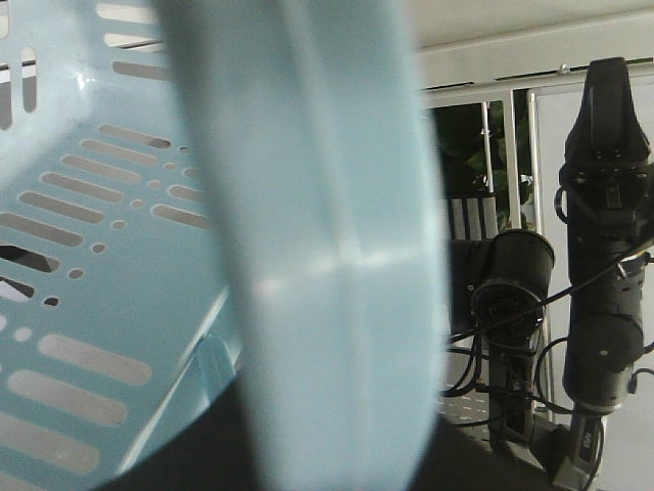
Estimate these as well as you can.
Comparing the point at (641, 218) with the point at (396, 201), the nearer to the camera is the point at (396, 201).
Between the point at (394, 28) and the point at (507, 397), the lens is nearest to the point at (394, 28).
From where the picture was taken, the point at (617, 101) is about 35.2 cm away.
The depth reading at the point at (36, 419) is 19.9 cm.
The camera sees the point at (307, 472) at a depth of 6.4 cm.
